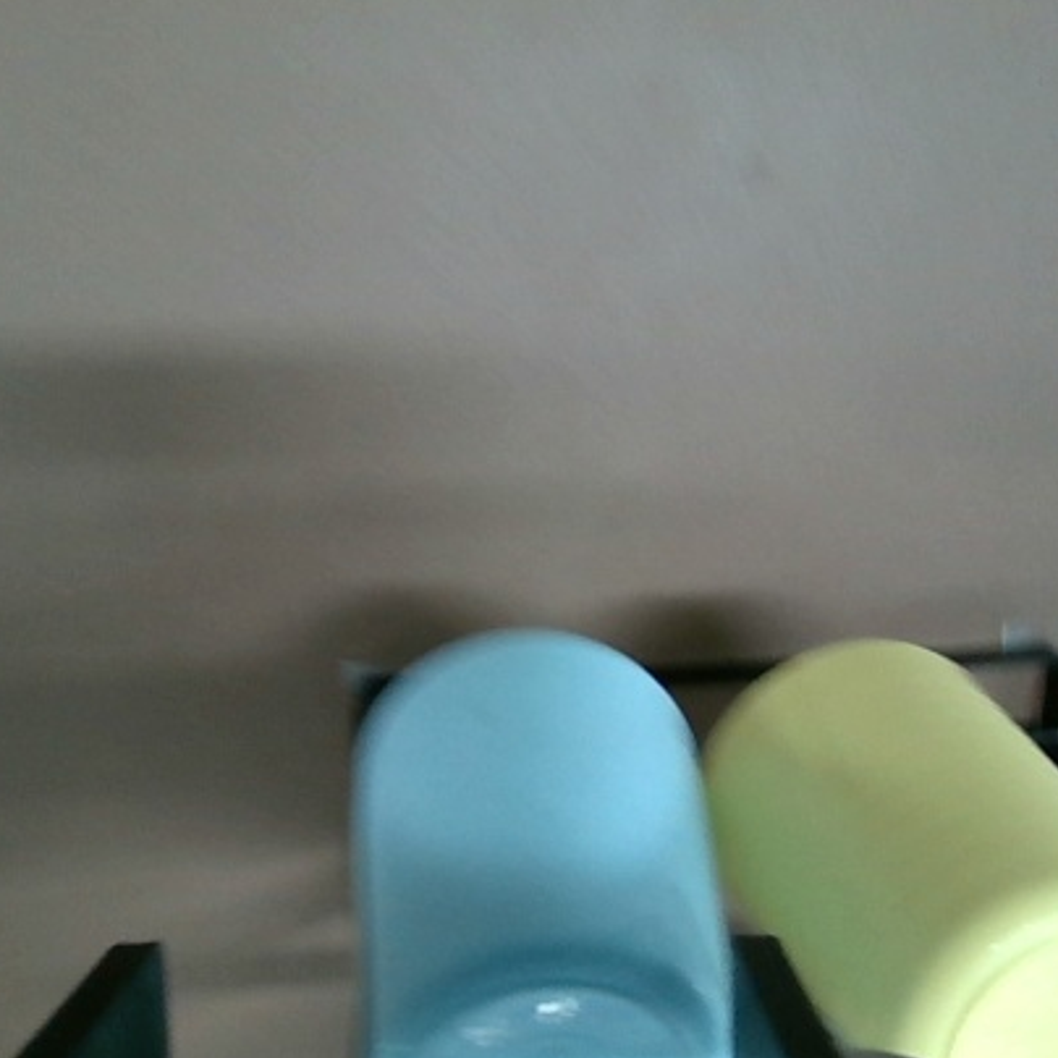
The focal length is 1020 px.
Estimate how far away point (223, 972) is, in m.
0.326
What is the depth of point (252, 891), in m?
0.319
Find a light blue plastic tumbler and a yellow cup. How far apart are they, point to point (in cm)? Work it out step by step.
Light blue plastic tumbler: pixel (538, 923), depth ≈ 16.0 cm
Yellow cup: pixel (957, 902), depth ≈ 16.9 cm
Gap across the image ≈ 7.0 cm
Depth gap = 16.9 − 16.0 = 0.9 cm
Distance = √(gap across the image² + depth gap²) = √(7.0² + 0.9²) = 7.1 cm
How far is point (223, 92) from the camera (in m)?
0.254
